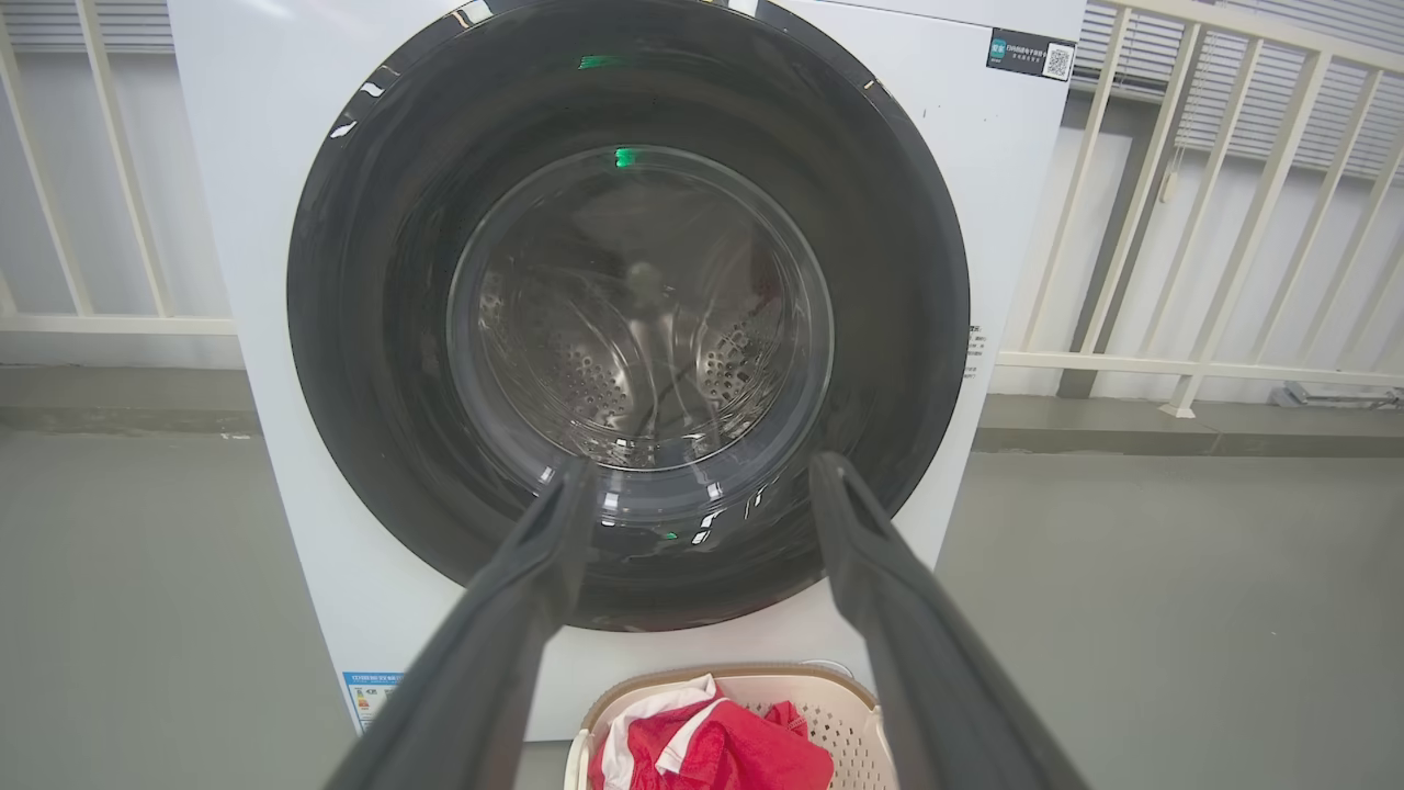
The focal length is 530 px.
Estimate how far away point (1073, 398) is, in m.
1.532
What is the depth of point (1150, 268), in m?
1.393
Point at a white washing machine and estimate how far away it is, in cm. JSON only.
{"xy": [621, 228], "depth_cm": 42.3}
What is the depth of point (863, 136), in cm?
35.4
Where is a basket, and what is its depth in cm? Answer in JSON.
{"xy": [836, 703], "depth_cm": 56.2}
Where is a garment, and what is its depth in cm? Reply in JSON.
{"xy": [689, 742], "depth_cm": 48.0}
